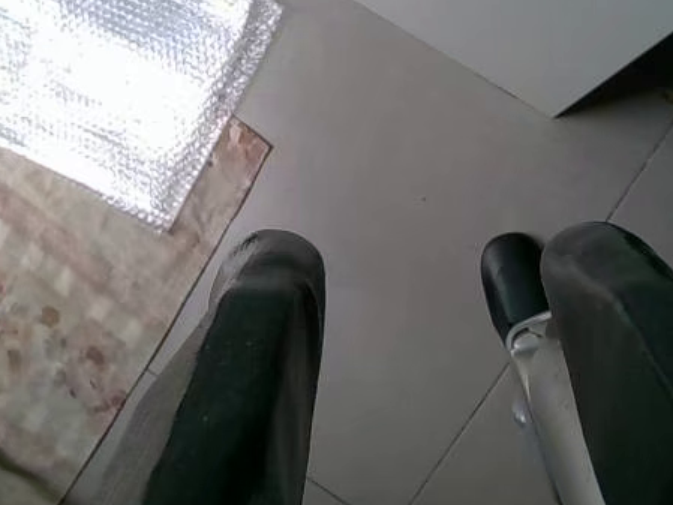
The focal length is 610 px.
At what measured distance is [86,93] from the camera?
28.66 inches

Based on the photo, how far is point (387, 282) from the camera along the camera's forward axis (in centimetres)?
68.6

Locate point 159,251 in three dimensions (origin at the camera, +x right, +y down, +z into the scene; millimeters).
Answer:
(-207, -2, 742)

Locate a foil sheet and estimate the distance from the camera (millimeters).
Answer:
[107,51], 713 millimeters

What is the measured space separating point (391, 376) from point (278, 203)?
0.237 m

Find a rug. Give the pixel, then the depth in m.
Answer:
[15, 322], 0.804 m

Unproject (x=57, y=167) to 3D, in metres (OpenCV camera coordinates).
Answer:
(-0.330, -0.102, 0.753)

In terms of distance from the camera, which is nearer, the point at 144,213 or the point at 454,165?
the point at 454,165

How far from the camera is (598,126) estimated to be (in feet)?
1.999

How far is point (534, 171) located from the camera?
2.071 feet

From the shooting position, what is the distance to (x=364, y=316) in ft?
2.286

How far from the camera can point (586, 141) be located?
2.015 ft

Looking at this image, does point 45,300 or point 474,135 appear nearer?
point 474,135

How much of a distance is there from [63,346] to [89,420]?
0.098 metres

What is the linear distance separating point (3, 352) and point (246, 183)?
15.53 inches

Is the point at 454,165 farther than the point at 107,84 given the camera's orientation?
No

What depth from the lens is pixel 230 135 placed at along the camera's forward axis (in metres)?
0.700

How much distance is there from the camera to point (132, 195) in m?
0.736

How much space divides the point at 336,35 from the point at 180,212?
27.1 centimetres
